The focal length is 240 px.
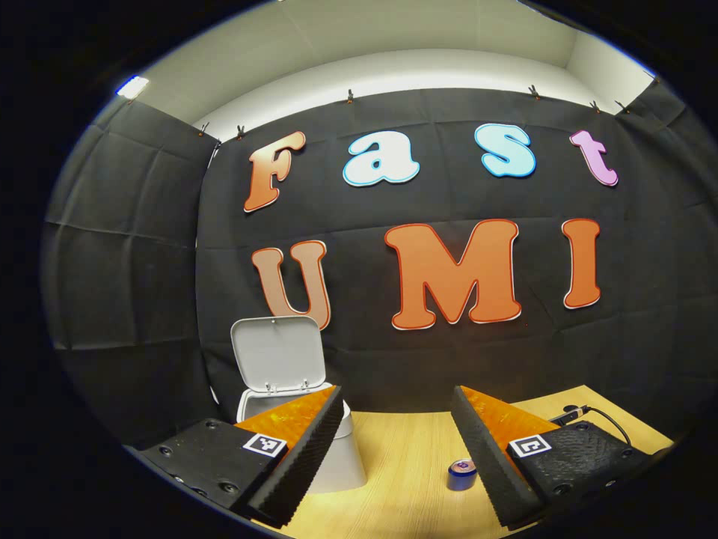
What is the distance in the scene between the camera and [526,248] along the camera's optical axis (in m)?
0.564

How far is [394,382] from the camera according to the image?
712 millimetres

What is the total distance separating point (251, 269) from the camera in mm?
874

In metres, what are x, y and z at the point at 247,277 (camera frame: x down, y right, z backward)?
(0.033, -0.444, -0.880)

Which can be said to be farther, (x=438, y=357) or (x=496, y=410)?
(x=438, y=357)

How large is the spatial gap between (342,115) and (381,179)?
1.379ft

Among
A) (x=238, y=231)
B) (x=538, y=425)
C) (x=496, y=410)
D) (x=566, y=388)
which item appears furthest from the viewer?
(x=238, y=231)

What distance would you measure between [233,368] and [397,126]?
1.231 metres

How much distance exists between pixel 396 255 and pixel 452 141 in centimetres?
47.6

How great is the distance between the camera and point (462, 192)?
0.629 m

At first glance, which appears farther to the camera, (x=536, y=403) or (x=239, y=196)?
(x=239, y=196)

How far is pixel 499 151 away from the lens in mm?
581

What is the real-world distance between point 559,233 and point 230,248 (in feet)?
3.923

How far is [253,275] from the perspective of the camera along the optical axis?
87.3cm

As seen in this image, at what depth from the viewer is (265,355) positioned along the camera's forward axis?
50.9cm

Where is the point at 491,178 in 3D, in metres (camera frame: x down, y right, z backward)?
(-0.320, 0.389, -0.594)

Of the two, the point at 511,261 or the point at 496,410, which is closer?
the point at 496,410

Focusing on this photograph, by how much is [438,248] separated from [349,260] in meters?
0.267

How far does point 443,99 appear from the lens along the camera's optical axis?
64.0 cm

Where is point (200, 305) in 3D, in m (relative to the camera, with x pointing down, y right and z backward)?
(0.161, -0.684, -0.845)

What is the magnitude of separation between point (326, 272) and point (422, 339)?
14.79 inches

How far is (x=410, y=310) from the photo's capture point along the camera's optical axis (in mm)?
672

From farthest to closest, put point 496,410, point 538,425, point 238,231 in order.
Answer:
point 238,231 → point 496,410 → point 538,425
